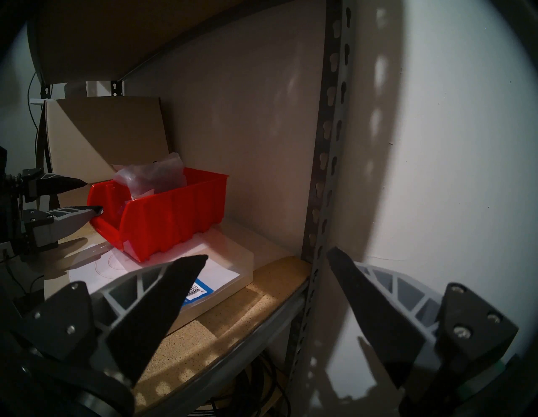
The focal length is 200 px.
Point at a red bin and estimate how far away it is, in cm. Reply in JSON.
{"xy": [144, 226], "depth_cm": 19.8}
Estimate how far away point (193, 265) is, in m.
0.10
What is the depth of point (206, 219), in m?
0.27
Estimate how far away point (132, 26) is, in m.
0.28
